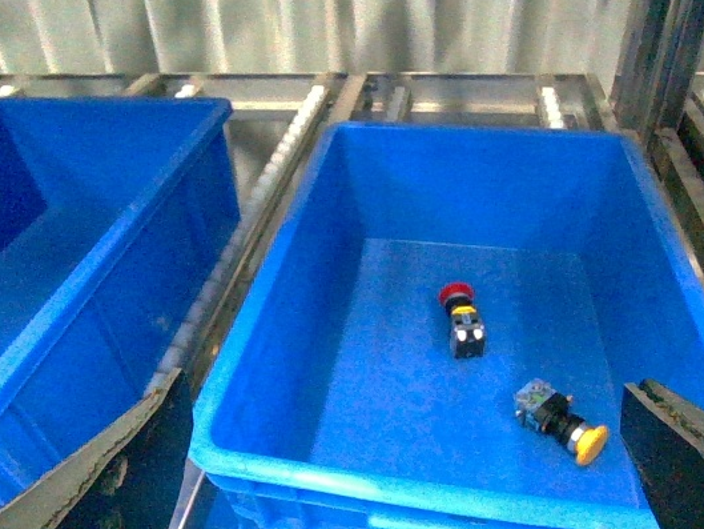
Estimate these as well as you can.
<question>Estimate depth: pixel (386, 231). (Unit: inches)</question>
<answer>28.1 in</answer>
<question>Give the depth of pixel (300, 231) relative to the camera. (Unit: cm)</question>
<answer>48.8 cm</answer>
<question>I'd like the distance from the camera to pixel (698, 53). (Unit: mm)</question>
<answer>873 mm</answer>
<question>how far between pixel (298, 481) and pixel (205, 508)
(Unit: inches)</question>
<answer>7.6 in</answer>
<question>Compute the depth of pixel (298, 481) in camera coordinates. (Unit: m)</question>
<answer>0.288 m</answer>
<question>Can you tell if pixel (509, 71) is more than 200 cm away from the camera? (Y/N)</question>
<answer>N</answer>
